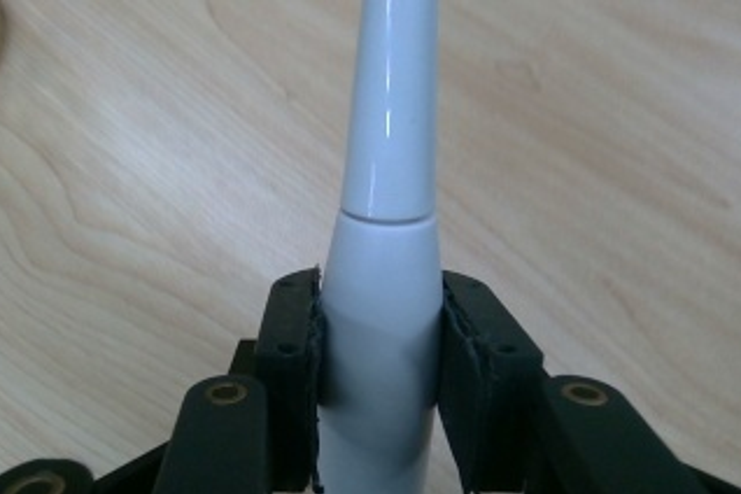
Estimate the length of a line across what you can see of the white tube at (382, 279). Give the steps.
Actual size ≈ 2.0 cm
Edge pixels: (325, 278), (441, 281)
Apparent size = √((441 - 325)² + (281 - 278)²) = 116 px
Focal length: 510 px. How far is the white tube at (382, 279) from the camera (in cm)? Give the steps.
Depth = focal length · actual size / apparent size = 510 · 2.0 / 116 = 8.8 cm
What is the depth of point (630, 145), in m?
0.211
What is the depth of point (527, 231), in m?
0.205
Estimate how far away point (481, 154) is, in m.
0.211
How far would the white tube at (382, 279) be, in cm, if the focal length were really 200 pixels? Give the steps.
Depth = focal length · actual size / apparent size = 200 · 2.0 / 116 = 3.4 cm
